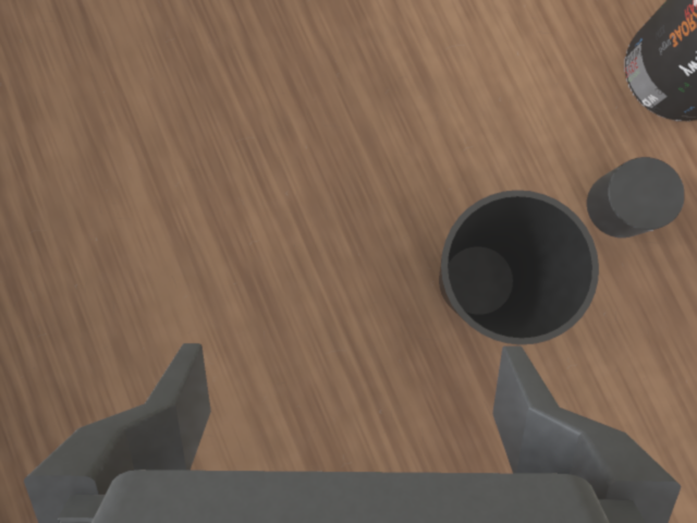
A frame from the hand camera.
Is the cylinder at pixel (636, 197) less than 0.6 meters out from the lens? yes
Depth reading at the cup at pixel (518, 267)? 0.334 meters
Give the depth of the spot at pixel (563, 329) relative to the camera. 0.243 meters
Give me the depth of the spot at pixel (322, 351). 0.354 meters
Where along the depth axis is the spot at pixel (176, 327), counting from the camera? 0.361 meters
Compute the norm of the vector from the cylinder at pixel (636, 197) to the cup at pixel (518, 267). 0.078 meters
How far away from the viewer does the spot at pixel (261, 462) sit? 0.349 meters
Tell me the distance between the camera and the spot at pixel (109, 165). 0.375 meters
